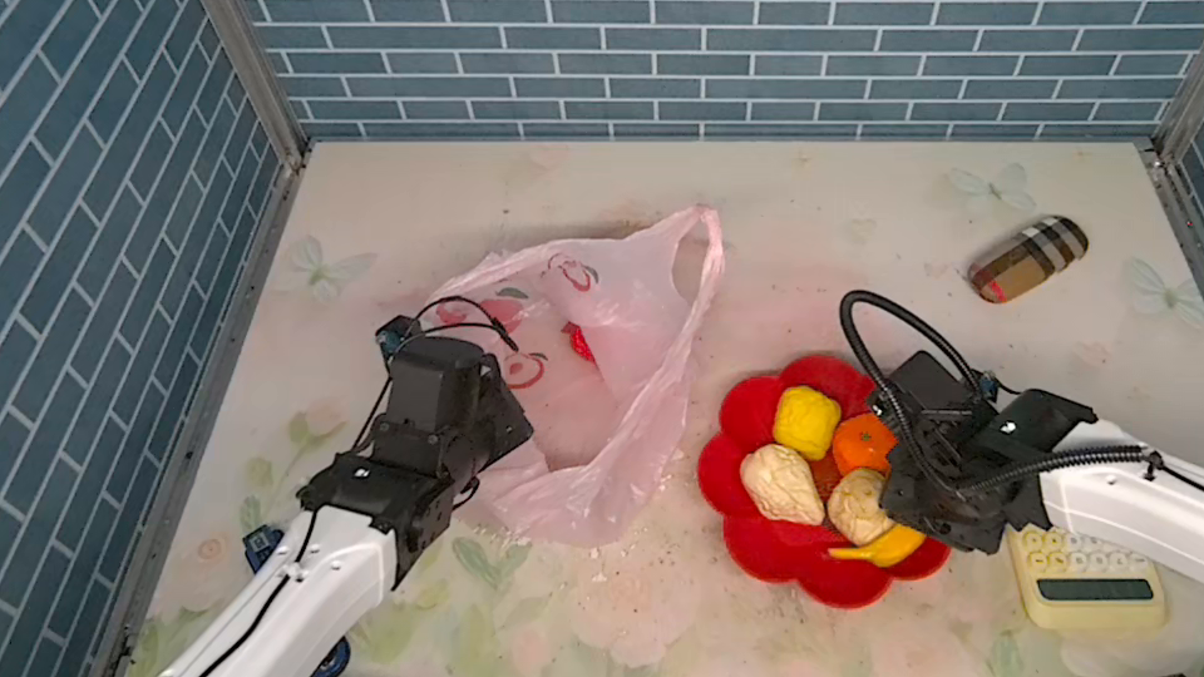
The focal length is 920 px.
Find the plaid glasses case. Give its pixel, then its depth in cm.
(1050, 243), 108.8 cm
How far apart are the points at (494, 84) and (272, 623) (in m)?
0.805
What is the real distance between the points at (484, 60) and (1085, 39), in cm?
75.2
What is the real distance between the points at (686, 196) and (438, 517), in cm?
63.0
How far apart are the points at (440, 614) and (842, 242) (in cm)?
60.5
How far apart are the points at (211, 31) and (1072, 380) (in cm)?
106.7
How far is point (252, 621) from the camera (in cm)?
49.5
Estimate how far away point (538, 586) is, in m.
0.869
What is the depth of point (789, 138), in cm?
124.7
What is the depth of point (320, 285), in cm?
108.6
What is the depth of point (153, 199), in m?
0.955
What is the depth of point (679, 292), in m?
0.933
